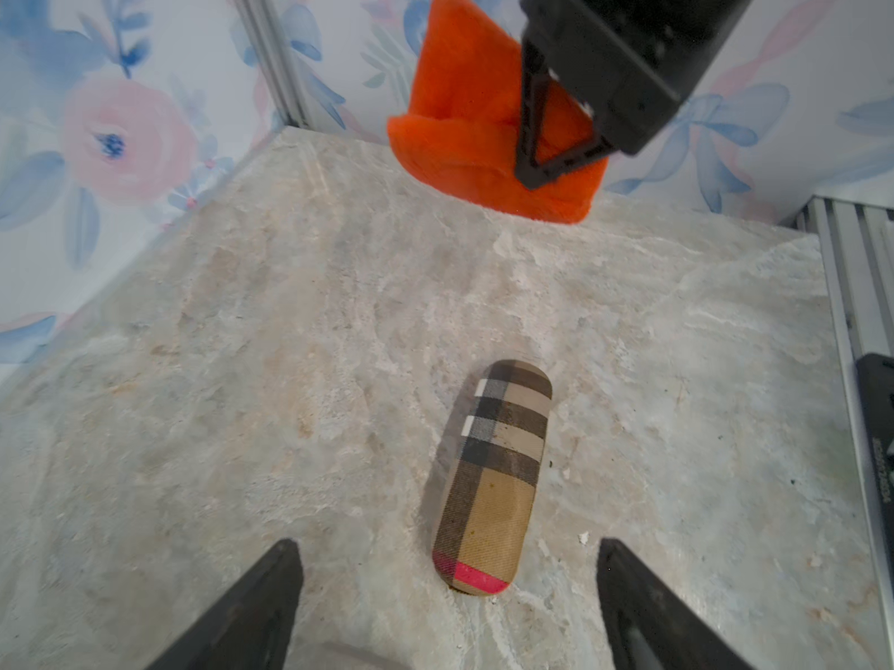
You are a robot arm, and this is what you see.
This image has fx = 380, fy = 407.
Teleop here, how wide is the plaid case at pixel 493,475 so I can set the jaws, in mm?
56 millimetres
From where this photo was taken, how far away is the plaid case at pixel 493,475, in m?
0.261 metres
